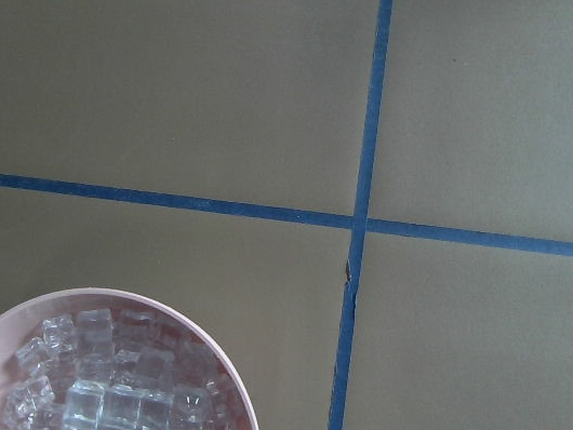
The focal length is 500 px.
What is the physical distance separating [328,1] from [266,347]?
10.86 inches

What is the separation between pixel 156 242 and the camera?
38.8 cm

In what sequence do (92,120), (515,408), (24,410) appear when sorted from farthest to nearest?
(92,120) → (515,408) → (24,410)

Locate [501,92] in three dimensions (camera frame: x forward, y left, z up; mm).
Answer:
(387, -164, 94)

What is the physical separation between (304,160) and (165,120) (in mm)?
116

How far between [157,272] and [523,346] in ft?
0.913

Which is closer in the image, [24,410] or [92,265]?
[24,410]

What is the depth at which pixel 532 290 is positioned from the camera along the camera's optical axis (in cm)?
37.3

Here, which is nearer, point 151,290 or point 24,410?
point 24,410

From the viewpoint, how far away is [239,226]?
387 mm

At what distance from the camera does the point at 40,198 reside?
1.299 feet

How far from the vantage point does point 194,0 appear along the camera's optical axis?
0.406 meters

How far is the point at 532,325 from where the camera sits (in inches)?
14.61

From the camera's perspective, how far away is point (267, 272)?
0.382m

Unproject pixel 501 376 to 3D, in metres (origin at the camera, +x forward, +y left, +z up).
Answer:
(0.369, -0.156, -0.118)

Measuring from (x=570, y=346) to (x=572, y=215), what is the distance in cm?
9.5

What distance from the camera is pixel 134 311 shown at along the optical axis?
33.8cm

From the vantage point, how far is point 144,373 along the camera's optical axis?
32.8 cm

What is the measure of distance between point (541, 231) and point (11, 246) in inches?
16.12

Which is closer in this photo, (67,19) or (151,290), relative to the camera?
(151,290)

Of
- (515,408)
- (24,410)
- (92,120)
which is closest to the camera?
(24,410)

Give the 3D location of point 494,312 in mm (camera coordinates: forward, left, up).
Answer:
(373, -153, -72)

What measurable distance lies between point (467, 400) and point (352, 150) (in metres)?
0.202
